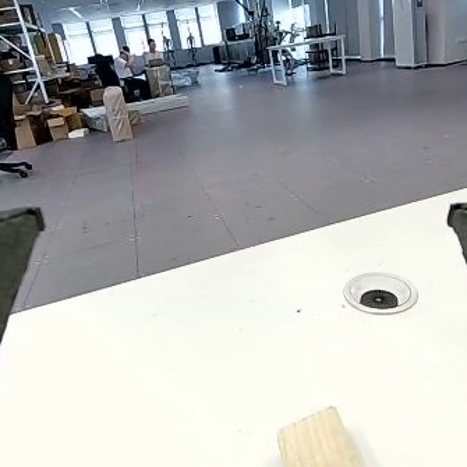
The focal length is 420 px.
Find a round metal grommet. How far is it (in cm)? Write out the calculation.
Position in the image: (375, 292)
Edges: (345, 294), (416, 294)
Apparent size = 416 - 345 = 71 px
Real size: about 6.3 cm
Depth = focal length * real size / apparent size = 420 * 6.3 / 71 = 37.3 cm
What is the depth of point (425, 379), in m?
0.284
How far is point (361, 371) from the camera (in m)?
0.300
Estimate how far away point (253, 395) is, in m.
0.291
